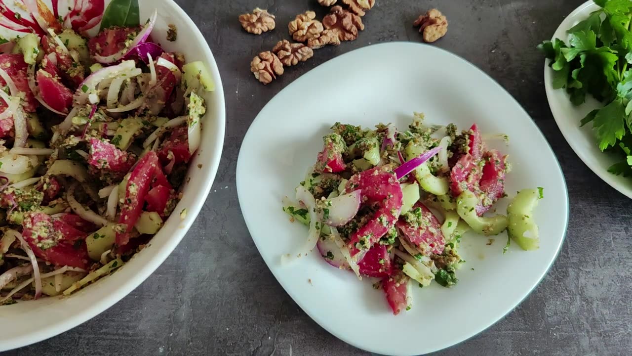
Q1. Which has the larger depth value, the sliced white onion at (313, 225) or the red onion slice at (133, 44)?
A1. The sliced white onion.

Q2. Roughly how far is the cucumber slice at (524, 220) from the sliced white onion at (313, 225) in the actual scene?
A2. 14.0 centimeters.

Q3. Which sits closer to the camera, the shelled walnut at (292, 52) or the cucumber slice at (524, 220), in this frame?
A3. The cucumber slice.

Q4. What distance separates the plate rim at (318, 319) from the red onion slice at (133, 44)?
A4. 19.5 centimeters.

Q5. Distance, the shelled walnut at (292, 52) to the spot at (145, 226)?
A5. 18.9 centimeters.

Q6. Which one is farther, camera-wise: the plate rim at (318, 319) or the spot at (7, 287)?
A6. The plate rim at (318, 319).

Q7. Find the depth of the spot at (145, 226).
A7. 24.4 centimeters.

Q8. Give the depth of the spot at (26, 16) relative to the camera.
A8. 26.8 centimeters.

